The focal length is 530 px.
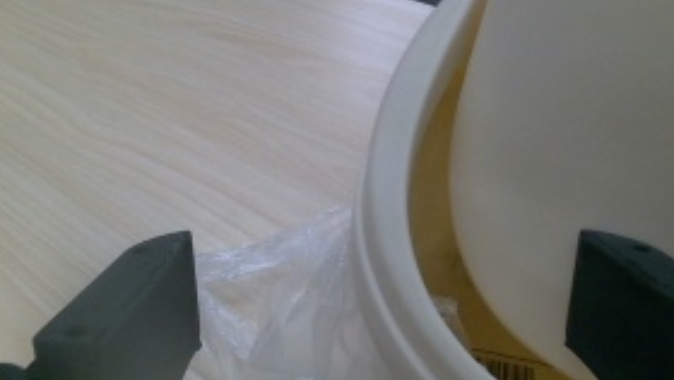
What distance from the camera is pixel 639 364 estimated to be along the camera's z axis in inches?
3.14

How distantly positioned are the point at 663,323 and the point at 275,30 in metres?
0.367

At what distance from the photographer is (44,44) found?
0.410 meters

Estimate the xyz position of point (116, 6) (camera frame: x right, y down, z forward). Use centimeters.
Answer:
(-18.0, -15.0, 43.8)

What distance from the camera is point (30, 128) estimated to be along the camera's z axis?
0.349 meters

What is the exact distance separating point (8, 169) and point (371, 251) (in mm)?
309

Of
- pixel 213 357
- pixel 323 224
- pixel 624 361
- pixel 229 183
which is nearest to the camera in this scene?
pixel 624 361

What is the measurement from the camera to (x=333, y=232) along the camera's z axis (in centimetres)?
27.7

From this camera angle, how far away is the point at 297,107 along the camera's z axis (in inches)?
13.58

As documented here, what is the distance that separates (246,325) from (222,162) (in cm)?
11.1

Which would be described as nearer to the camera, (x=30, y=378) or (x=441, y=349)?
(x=30, y=378)

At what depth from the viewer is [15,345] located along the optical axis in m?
0.248

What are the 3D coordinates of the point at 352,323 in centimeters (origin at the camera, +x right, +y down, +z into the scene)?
(0.7, 6.2, 23.9)

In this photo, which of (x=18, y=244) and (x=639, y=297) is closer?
(x=639, y=297)

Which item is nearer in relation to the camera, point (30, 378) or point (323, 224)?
point (30, 378)

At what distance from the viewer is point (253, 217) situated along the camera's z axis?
289 millimetres

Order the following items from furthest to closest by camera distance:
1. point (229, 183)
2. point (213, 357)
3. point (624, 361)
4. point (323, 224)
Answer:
point (229, 183), point (323, 224), point (213, 357), point (624, 361)

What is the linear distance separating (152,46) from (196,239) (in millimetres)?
187

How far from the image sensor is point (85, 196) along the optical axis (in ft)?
1.009

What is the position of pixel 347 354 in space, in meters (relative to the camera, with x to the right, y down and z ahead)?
(0.005, 0.074, 0.230)

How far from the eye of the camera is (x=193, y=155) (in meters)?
0.323

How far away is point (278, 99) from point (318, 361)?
18.4cm

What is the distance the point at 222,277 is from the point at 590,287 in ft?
0.665
